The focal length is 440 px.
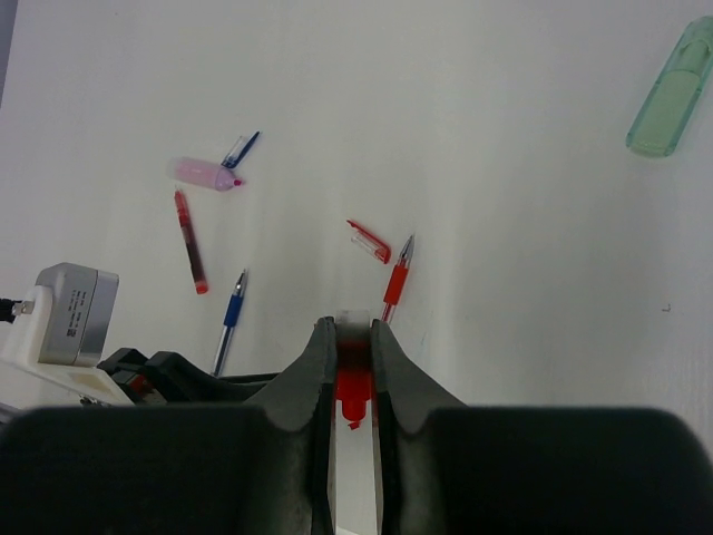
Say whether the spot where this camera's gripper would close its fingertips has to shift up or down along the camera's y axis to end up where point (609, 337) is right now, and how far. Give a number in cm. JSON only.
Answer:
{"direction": "down", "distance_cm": 2.1}

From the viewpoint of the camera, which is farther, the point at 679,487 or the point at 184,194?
the point at 184,194

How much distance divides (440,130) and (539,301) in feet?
0.480

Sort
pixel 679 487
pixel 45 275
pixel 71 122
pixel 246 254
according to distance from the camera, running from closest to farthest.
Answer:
pixel 679 487 → pixel 45 275 → pixel 246 254 → pixel 71 122

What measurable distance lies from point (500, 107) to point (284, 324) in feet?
0.797

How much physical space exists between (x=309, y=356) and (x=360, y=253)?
247mm

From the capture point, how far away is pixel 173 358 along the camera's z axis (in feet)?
0.691

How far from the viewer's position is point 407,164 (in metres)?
0.342

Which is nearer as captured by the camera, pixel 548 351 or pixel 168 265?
pixel 548 351

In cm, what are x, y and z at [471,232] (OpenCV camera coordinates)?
(7.9, -2.9, 31.3)

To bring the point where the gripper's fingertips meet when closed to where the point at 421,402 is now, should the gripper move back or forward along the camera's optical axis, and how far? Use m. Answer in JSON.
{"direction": "back", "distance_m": 0.071}

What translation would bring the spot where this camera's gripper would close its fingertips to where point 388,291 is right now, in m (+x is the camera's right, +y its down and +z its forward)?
(0.022, -0.005, 0.181)

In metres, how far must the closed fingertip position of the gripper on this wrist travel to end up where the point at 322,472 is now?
0.075

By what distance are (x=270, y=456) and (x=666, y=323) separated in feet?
0.923

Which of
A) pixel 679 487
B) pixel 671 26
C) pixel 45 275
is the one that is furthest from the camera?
pixel 671 26

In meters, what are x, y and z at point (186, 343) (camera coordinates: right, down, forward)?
(-0.172, 0.071, 0.429)

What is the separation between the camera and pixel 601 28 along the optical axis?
0.288 meters

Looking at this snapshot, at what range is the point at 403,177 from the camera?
34.2 cm

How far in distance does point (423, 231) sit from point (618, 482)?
303mm

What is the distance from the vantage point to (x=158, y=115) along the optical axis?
0.488 meters

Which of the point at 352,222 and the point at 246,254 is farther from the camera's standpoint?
the point at 246,254

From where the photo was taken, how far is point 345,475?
0.337 metres

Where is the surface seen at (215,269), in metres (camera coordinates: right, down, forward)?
(-0.141, -0.003, 0.422)

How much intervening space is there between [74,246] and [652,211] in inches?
23.57

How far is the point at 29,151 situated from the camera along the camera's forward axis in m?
0.611

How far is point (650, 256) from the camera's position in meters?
0.261

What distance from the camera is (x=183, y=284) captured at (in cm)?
44.0
